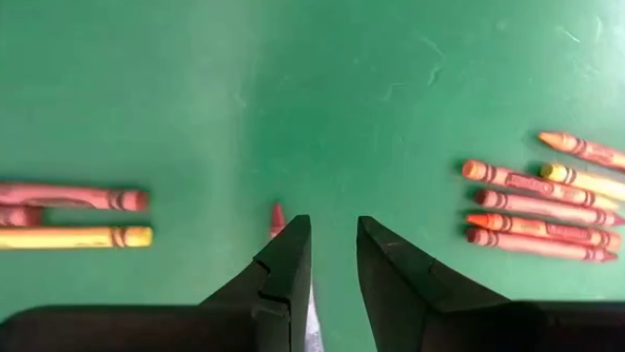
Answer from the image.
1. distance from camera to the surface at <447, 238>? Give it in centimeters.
About 17.9 cm.
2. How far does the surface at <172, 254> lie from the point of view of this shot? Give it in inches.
About 6.2 in.
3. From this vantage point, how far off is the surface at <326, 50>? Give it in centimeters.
About 15.3 cm.
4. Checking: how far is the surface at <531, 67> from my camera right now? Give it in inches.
About 6.7 in.
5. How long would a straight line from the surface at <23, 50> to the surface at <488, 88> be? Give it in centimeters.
About 20.5 cm.
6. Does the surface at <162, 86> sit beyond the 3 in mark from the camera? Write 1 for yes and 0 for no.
1
